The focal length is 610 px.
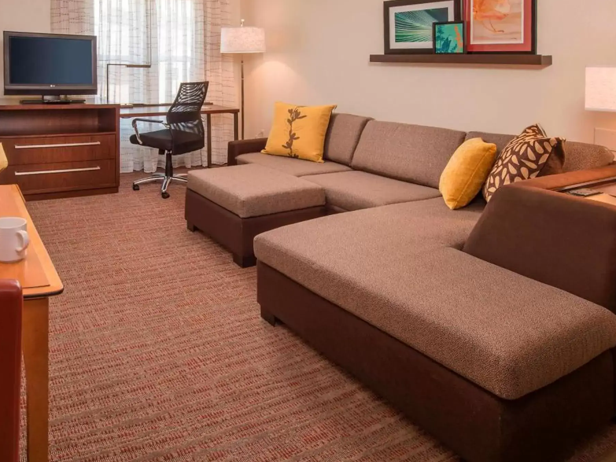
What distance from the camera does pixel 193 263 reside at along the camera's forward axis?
3.63 meters

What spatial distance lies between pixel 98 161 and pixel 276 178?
2.19 m

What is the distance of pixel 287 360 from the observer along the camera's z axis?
2.48 meters

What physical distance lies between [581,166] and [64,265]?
284 centimetres

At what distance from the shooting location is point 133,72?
20.4ft

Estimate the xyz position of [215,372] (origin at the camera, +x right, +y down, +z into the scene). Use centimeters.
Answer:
(-37, 56, 236)

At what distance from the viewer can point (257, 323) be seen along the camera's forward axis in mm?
2831

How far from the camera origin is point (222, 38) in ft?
19.6

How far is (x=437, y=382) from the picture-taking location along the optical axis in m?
1.83

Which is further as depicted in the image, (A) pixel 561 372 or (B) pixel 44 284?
(A) pixel 561 372

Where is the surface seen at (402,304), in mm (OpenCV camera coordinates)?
(298, 233, 1947)

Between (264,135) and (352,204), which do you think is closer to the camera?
(352,204)

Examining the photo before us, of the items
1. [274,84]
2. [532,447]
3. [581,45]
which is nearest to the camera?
[532,447]

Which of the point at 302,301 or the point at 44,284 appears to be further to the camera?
the point at 302,301

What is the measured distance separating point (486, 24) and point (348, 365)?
8.48 ft

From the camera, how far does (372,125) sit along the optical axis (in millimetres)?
4500

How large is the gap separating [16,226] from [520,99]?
124 inches

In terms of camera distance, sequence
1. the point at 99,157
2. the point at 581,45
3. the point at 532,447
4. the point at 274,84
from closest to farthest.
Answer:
the point at 532,447, the point at 581,45, the point at 99,157, the point at 274,84

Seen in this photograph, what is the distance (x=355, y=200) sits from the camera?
365 centimetres

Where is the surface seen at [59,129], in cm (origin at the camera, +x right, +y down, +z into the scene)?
(-229, -93, 547)

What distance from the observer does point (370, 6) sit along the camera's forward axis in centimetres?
483

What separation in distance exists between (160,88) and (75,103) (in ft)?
4.44

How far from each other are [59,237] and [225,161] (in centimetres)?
309
